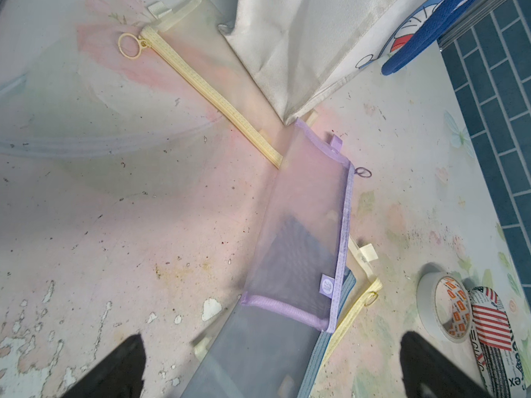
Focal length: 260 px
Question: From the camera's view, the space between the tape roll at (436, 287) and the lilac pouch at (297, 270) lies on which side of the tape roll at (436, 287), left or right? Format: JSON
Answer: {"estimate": "left"}

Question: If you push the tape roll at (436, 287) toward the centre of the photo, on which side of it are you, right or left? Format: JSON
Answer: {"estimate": "right"}

